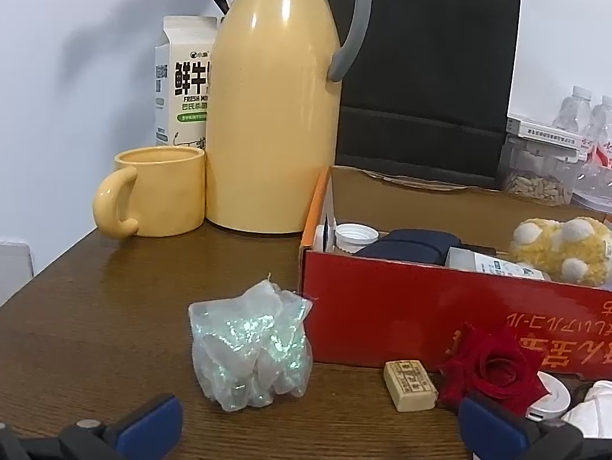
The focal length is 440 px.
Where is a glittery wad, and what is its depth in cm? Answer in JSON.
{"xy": [251, 351], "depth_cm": 18.8}
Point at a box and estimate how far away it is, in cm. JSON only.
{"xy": [186, 37], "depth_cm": 42.9}
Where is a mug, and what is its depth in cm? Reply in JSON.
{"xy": [154, 195], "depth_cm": 39.2}
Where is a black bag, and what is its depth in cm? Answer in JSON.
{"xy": [429, 80], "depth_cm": 49.7}
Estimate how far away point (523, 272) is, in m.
0.297
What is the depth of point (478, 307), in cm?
22.8
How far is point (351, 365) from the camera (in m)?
0.257
